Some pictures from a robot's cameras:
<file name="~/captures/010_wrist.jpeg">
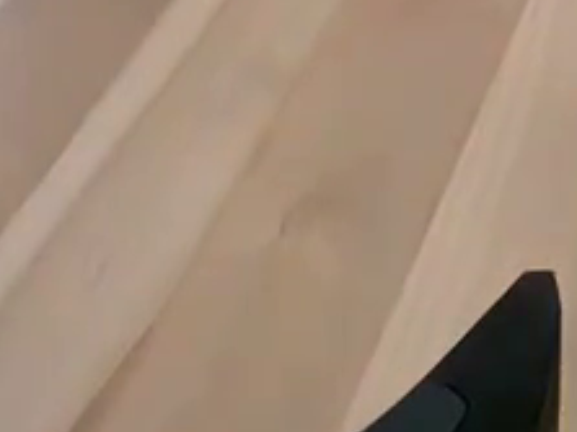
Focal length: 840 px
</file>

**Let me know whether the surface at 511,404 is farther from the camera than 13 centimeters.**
no

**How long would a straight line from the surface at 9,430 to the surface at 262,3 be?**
12 centimeters

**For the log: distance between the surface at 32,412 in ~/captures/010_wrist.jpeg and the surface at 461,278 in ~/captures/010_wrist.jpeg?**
9 centimeters

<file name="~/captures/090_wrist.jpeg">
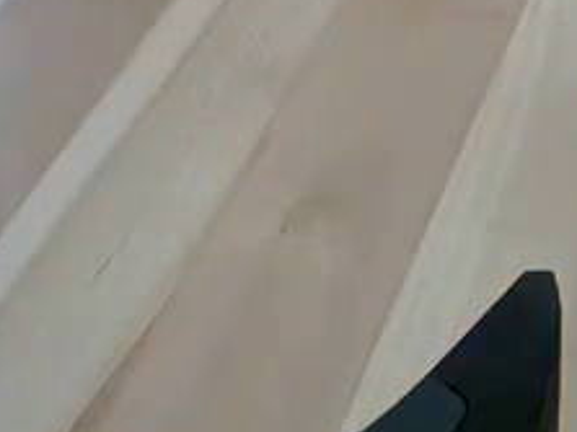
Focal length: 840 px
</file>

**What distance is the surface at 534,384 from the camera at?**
7 centimeters

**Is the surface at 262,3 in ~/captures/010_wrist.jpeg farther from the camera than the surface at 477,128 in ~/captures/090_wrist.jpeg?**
yes

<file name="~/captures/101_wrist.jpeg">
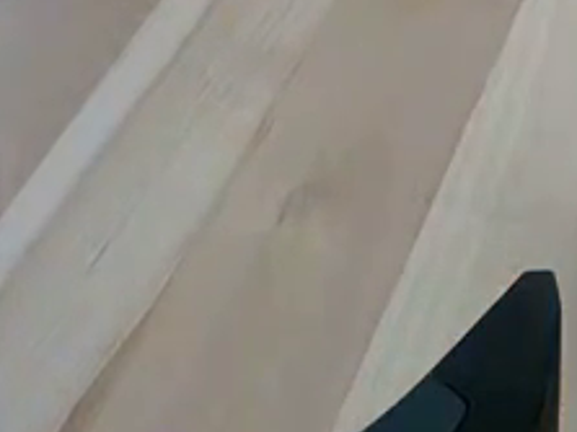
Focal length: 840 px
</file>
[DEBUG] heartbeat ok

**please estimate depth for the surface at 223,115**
21 centimeters

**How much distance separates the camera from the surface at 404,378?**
17 centimeters

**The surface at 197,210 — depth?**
20 centimeters

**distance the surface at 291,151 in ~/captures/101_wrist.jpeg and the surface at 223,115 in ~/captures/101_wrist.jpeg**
2 centimeters

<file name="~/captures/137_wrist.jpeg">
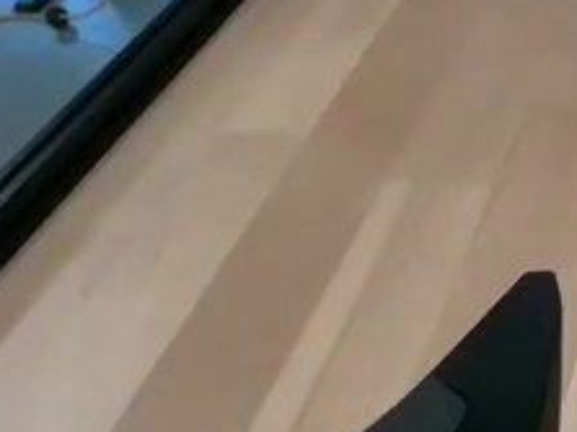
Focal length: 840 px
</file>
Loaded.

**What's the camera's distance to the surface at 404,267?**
30 centimeters

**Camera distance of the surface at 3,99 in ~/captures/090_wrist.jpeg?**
24 centimeters

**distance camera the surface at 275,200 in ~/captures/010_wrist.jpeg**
20 centimeters

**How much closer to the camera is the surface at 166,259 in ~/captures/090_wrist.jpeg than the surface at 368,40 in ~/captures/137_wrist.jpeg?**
22 centimeters

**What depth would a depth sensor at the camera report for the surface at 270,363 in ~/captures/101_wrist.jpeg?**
18 centimeters

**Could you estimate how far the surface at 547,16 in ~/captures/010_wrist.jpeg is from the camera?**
21 centimeters

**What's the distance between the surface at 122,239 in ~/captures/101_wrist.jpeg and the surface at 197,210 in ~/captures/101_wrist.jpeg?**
2 centimeters

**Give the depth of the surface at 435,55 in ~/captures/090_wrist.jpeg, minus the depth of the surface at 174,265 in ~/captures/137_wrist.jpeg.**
-13 centimeters

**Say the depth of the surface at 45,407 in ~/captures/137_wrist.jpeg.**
31 centimeters

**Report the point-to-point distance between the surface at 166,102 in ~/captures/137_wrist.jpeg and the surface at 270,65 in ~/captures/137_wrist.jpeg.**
5 centimeters

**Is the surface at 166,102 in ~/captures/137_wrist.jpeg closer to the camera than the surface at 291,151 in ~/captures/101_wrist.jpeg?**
no

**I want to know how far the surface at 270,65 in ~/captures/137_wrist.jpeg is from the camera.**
43 centimeters

